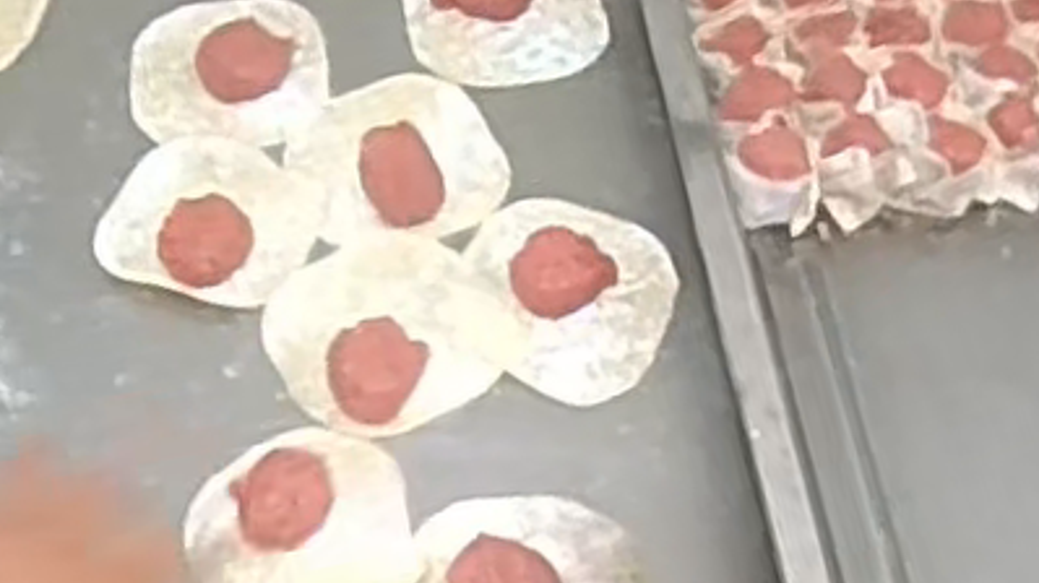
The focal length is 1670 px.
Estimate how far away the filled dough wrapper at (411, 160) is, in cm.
66.1
